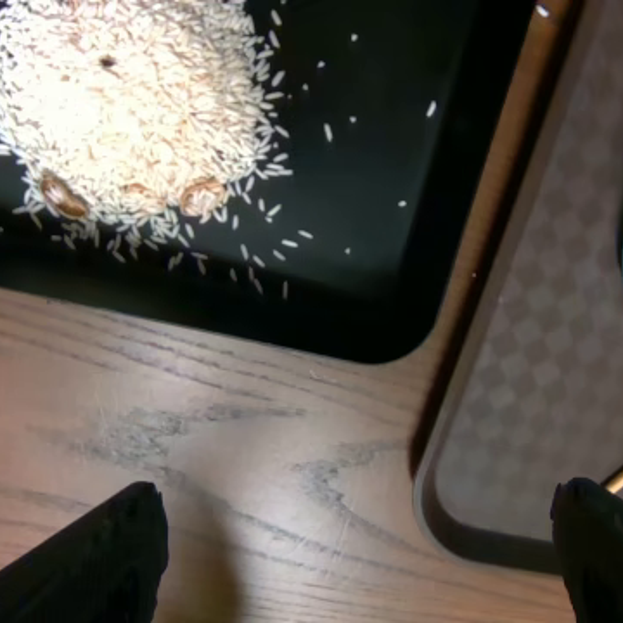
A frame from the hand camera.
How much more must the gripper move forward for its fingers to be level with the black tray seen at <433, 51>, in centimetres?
roughly 18.4 cm
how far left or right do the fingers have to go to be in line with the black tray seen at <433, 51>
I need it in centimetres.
3.2 cm right
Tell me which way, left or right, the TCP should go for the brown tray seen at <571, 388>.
right
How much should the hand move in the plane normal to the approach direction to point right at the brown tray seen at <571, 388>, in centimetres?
11.0 cm right, then 8.7 cm down
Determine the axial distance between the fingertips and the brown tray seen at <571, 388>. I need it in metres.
roughly 0.168 m
